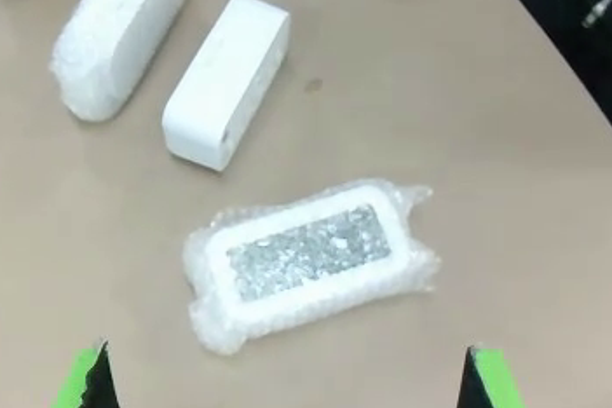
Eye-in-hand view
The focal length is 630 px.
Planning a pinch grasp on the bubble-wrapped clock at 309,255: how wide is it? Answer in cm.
Best guess: 8.1 centimetres.

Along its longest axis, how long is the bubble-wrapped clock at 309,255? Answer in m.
Maybe 0.154 metres.

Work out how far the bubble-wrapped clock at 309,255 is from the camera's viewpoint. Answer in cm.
Close to 42.5 centimetres.

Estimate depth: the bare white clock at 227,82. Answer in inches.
Its depth is about 18.1 inches.

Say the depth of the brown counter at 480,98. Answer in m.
The depth is 0.537 metres.

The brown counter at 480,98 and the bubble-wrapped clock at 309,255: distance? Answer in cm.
Roughly 23.4 centimetres in a straight line.

